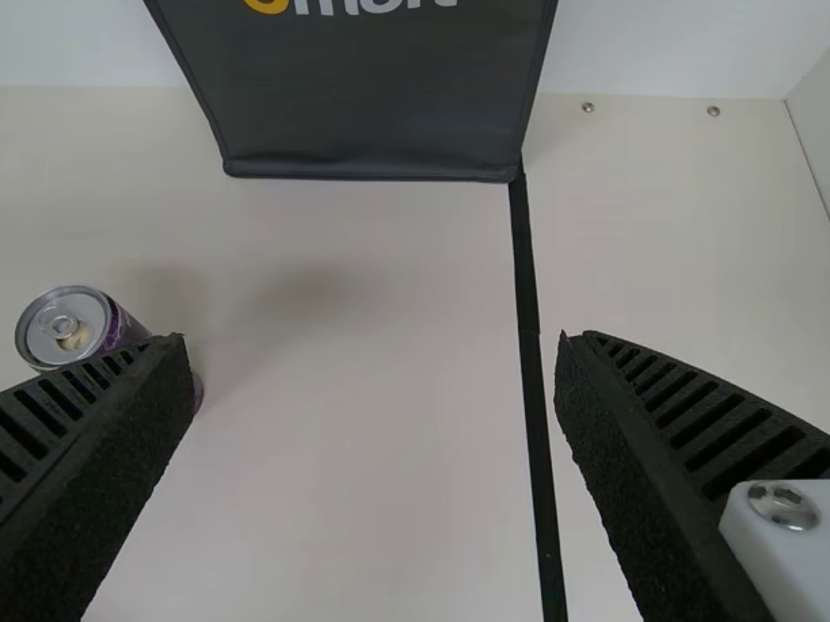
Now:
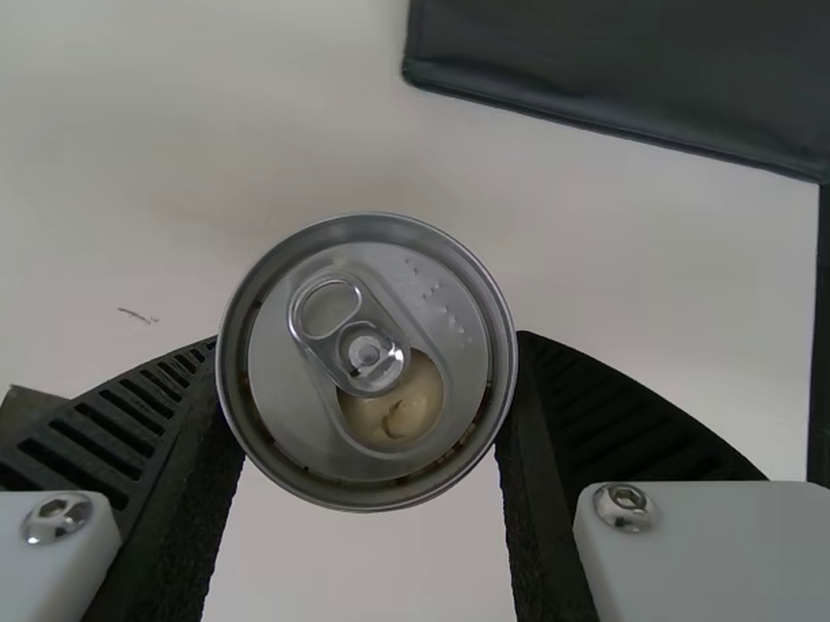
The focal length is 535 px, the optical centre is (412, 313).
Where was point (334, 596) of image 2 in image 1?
[214, 499]
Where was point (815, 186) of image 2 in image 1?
[505, 185]
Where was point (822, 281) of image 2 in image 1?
[517, 241]
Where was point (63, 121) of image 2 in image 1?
[3, 243]
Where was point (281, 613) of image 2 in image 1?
[179, 517]
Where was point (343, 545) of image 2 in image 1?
[217, 465]
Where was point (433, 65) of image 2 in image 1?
[243, 161]
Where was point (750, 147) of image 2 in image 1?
[456, 169]
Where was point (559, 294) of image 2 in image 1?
[343, 283]
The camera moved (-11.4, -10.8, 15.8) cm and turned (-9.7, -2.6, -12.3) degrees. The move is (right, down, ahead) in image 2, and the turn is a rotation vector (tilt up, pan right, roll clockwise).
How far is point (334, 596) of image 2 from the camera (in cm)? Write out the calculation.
Match in image 1: (214, 499)
Lens distortion: small
With the camera's turn undone = (214, 499) rotated by (9.7, 2.6, 12.3) degrees = (224, 360)
Shift in y = 360 − 596 = -236 px
Pixels from centre = 360 − 313 = 47 px
Depth = (focal length × move down − pixels from centre × move ahead) / shift = (535 × (-10.8) − 47 × 15.8) / (-236) = (-5778 − 742.6) / (-236) = -6520.6 / (-236) = 27.6 cm
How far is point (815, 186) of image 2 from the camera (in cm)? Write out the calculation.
Match in image 1: (505, 185)
Lens distortion: small
With the camera's turn undone = (505, 185) rotated by (9.7, 2.6, 12.3) degrees = (573, 111)
Shift in x = 573 − 815 = -242 px
Pixels from centre = 573 − 412 = 161 px
Depth = (focal length × move right − pixels from centre × move ahead) / shift = (535 × (-11.4) − 161 × 15.8) / (-242) = (-6099 − 2543.8) / (-242) = -8642.8 / (-242) = 35.7 cm
